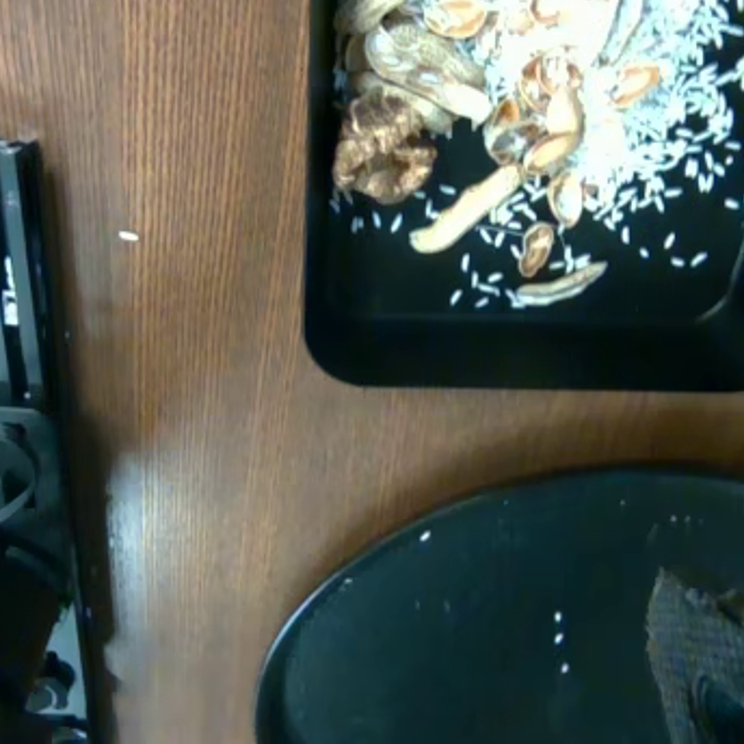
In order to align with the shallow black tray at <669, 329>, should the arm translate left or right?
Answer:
Right.
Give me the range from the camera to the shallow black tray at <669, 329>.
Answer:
About 29.3 centimetres.
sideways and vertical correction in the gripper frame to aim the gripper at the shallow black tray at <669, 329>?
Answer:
Right 15.0 centimetres, down 4.6 centimetres.
